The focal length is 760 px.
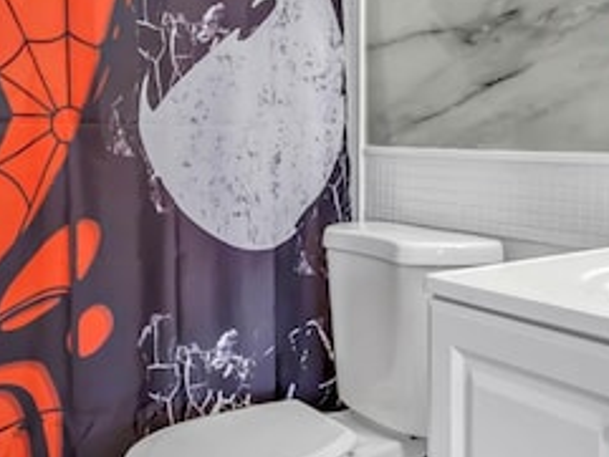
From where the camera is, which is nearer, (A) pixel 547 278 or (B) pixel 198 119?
(A) pixel 547 278

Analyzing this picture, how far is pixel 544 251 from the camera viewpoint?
1.45 metres

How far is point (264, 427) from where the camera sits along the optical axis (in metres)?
1.54

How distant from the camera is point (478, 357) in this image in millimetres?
943

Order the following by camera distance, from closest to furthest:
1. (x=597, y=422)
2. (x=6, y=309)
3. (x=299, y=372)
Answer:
1. (x=597, y=422)
2. (x=6, y=309)
3. (x=299, y=372)

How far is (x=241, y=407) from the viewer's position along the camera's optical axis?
5.91 ft

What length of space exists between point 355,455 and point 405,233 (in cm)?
46

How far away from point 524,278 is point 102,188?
0.97 meters

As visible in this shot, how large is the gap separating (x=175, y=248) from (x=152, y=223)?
7 centimetres

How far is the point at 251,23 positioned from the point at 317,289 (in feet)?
2.14

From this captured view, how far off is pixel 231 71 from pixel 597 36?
2.66 ft

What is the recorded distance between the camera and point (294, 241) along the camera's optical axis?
1.86 metres

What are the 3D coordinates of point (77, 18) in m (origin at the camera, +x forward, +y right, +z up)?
(1.58, -0.45, 0.42)

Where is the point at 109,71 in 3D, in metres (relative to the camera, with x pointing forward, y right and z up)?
(1.62, -0.39, 0.32)

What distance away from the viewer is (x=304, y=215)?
1867mm

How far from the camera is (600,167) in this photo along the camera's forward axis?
133 cm

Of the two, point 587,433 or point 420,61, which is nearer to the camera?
point 587,433

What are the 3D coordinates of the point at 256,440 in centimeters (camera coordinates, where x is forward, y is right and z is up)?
(148, -8, -40)

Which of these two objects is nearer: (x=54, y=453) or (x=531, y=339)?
(x=531, y=339)

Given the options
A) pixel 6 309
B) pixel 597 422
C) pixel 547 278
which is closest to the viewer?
pixel 597 422

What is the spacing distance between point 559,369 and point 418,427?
2.38ft

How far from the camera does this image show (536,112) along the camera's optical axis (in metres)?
1.46

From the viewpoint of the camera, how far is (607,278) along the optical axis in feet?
3.24
